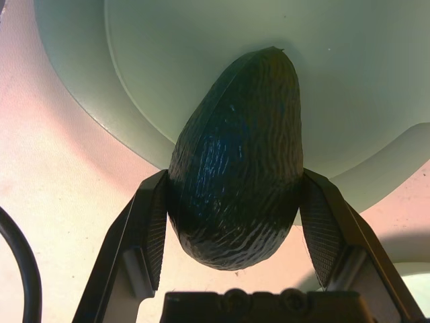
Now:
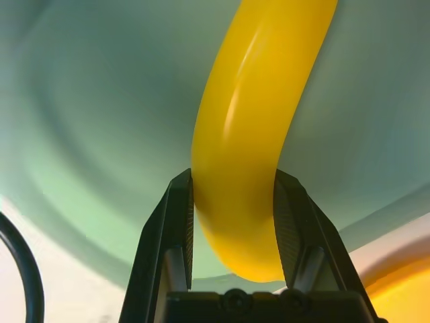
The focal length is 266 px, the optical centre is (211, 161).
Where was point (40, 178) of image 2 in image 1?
[143, 140]
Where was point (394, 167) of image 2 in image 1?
out of view
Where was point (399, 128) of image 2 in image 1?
out of view
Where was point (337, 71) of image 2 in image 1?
out of view
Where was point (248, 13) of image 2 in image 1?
out of view
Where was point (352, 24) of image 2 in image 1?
out of view
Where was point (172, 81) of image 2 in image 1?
out of view
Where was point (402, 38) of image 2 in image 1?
out of view
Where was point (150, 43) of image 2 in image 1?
out of view
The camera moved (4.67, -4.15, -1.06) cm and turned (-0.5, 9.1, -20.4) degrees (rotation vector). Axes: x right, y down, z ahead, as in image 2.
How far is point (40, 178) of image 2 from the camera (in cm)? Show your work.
In image 1: (143, 140)
Lens distortion: small
With the camera's turn undone = (143, 140) rotated by (0.5, -9.1, 20.4) degrees = (109, 105)
Disparity in y = 105 - 178 = -73 px
Pixels from centre = 105 - 161 = -56 px
Depth = (focal length * move down - pixels from centre * move ahead) / disparity = (266 * (-4.15) - (-56) * (-1.06)) / (-73) = (-1103.9 - 59.36) / (-73) = -1163.26 / (-73) = 15.9 cm
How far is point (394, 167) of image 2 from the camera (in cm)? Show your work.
In image 1: out of view, so can't triangulate
Estimated depth ~ 15.1 cm
